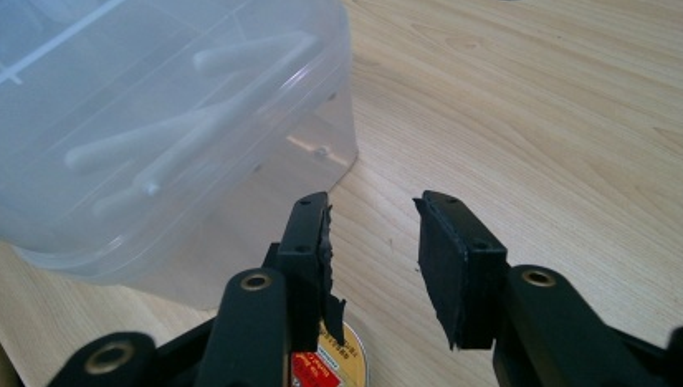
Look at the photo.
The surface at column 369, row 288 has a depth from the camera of 23 cm.
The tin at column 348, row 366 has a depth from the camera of 19 cm.
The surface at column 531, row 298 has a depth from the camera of 6 cm.
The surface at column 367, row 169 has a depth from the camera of 28 cm.
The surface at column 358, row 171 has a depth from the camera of 28 cm.
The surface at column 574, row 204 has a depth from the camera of 24 cm.
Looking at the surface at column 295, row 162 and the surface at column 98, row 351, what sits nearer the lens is the surface at column 98, row 351.
